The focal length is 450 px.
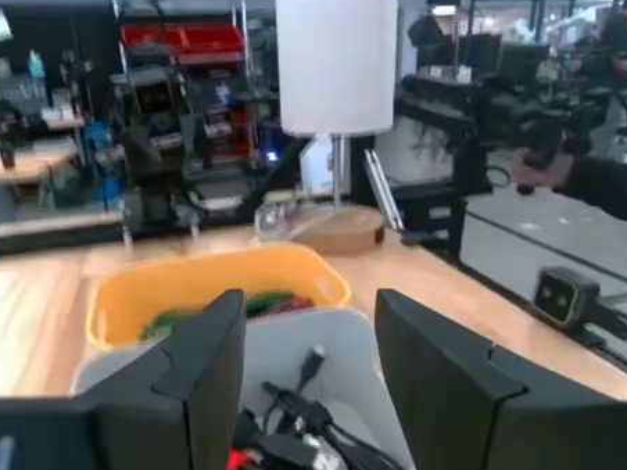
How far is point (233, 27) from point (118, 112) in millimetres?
4144

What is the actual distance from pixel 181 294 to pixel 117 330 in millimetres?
69

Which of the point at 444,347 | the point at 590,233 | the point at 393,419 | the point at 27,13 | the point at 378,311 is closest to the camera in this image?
the point at 444,347

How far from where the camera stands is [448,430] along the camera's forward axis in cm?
7.4

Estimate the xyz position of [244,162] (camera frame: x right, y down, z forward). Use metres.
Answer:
(-0.703, -0.730, 4.506)

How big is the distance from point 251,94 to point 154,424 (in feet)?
14.071

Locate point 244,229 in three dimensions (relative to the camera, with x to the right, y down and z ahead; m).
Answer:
(-0.119, -0.009, 0.762)

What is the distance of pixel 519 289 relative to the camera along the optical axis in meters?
0.543

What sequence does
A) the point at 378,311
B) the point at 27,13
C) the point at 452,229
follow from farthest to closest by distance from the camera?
the point at 27,13
the point at 452,229
the point at 378,311

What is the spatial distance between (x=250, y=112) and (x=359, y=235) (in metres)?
3.769

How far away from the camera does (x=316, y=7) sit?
540mm

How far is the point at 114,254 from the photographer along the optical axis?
0.674 metres

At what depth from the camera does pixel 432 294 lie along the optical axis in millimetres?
538

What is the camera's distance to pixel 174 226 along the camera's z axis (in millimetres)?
730

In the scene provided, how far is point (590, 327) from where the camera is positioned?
443 mm

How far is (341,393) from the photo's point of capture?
0.353 metres

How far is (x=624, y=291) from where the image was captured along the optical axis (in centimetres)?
230.3

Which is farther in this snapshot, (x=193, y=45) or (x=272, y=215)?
(x=193, y=45)

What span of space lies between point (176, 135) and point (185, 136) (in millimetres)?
16

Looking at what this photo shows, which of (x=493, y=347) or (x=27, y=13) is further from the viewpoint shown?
(x=27, y=13)

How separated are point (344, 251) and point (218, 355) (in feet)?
1.900

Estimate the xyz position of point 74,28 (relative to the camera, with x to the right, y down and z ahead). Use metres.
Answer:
(-2.132, -1.844, 3.791)

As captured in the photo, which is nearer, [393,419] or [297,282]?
[393,419]
